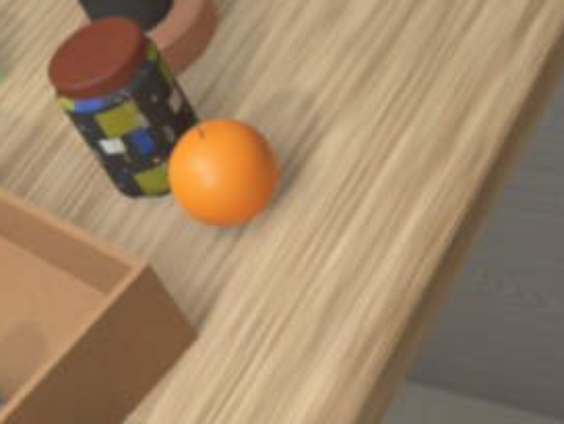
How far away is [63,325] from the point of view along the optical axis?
0.885m

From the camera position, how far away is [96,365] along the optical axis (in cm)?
77.8

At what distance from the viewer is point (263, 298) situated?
0.834 m

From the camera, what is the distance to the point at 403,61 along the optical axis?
0.942 meters

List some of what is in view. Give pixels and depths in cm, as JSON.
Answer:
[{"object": "jar", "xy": [122, 102], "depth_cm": 87.5}]

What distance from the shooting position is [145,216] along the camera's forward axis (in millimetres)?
934
